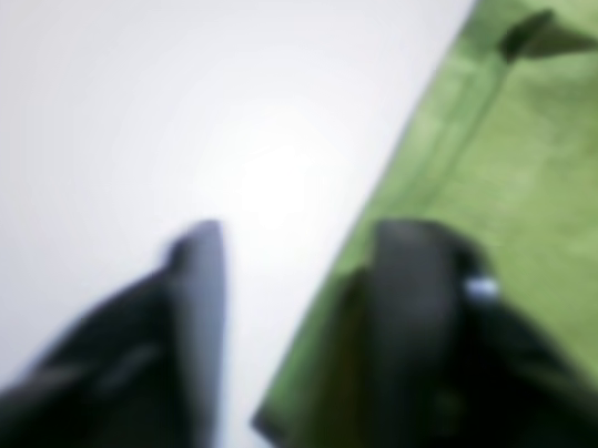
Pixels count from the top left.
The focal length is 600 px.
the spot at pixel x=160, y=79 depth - 0.138 meters
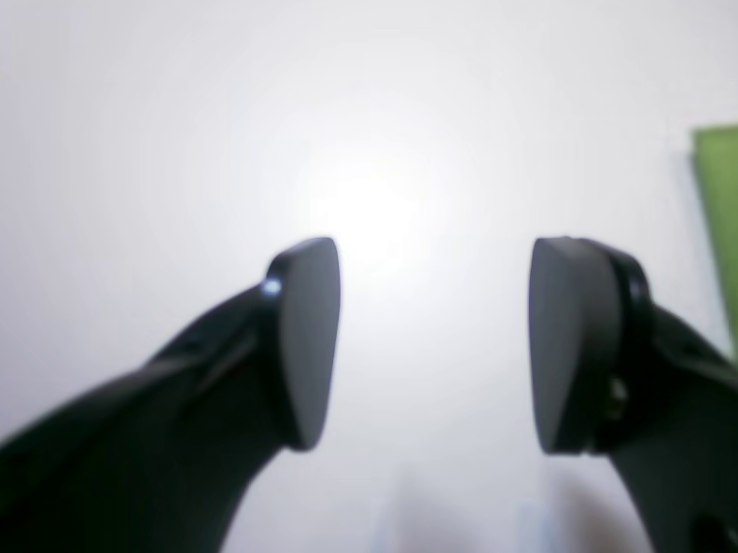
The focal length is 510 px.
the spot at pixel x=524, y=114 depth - 0.238 meters
